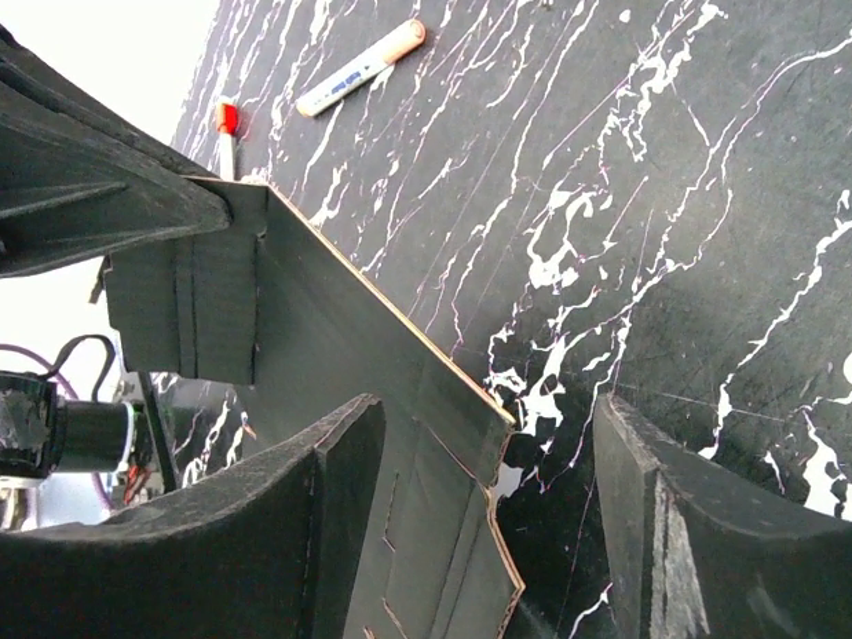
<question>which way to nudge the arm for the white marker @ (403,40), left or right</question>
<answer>Left.</answer>
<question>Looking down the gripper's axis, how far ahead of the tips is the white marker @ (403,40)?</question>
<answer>Roughly 251 millimeters.</answer>
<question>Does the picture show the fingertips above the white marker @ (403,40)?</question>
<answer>No.</answer>
